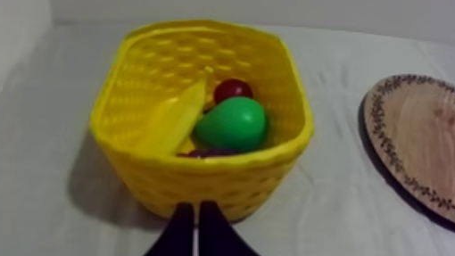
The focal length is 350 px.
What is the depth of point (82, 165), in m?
0.367
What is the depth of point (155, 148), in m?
0.355
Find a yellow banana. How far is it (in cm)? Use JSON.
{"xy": [173, 120], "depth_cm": 37.6}
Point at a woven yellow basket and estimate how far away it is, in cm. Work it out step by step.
Position in the image: (244, 186)
Opposite edges: (90, 115), (313, 124)
Apparent size = sqrt((313 - 90)**2 + (124 - 115)**2) = 223 px
Real size ~ 18.0 cm
Distance = focal length * real size / apparent size = 350 * 18.0 / 223 = 28.3 cm
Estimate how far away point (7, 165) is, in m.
0.368
